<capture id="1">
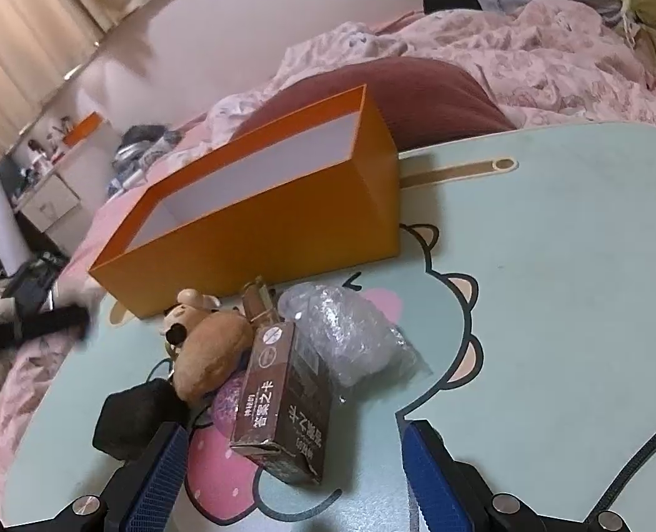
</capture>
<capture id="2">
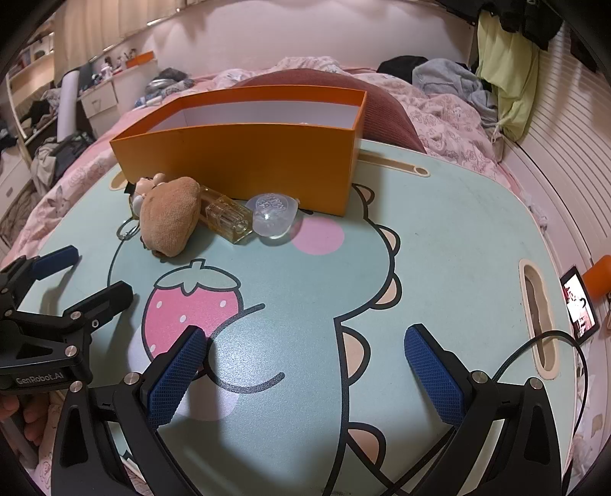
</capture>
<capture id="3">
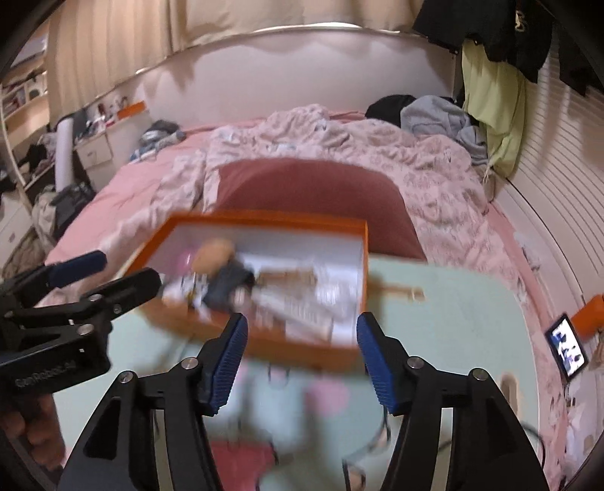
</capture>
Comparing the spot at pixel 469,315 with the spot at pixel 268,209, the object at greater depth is the spot at pixel 268,209.
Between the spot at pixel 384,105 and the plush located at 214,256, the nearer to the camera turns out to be the plush located at 214,256.
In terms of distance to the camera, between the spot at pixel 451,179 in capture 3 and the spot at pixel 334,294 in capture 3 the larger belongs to the spot at pixel 451,179 in capture 3.
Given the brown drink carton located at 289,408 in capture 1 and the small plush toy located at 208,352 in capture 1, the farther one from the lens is the small plush toy.
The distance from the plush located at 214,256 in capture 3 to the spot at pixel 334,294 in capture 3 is 13 centimetres.
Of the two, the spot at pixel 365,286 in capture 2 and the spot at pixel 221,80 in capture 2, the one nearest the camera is the spot at pixel 365,286 in capture 2.
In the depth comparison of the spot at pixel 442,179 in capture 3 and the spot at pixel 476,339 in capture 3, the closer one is the spot at pixel 476,339 in capture 3.
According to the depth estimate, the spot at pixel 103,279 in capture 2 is 13 centimetres from the camera.
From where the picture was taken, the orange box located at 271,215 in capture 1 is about 21 centimetres away.
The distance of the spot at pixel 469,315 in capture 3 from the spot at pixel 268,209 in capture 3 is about 27 centimetres.
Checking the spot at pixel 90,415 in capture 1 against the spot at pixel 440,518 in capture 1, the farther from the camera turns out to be the spot at pixel 90,415 in capture 1.
